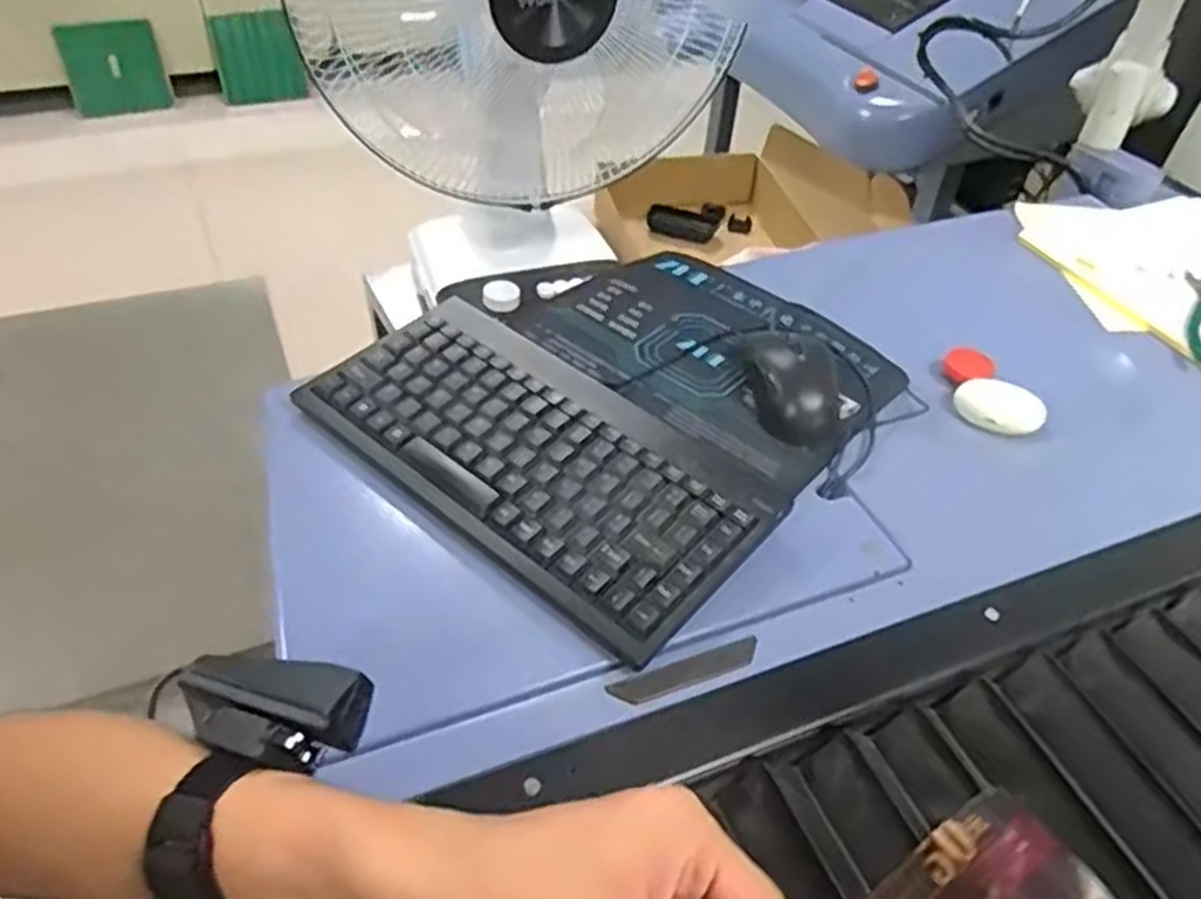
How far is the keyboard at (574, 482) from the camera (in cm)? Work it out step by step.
Opposite edges: (386, 336), (714, 592)
True span ≈ 26.1 cm
Span in pixels = sqrt((714 - 386)^2 + (592 - 336)^2) = 416 px
Focal length ≈ 860 px
Distance from the camera = focal length * true span / span in pixels = 860 * 26.1 / 416 = 54.0 cm
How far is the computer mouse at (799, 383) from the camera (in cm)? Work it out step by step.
Opposite edges: (793, 333), (793, 445)
True span ≈ 7.9 cm
Span in pixels = 445 - 333 = 112 px
Distance from the camera = focal length * true span / span in pixels = 860 * 7.9 / 112 = 60.7 cm
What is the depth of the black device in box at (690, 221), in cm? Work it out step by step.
Opposite edges: (646, 215), (725, 216)
True span ≈ 12.5 cm
Span in pixels = sqrt((725 - 646)^2 + (216 - 215)^2) = 79 px
Distance from the camera = focal length * true span / span in pixels = 860 * 12.5 / 79 = 136.1 cm
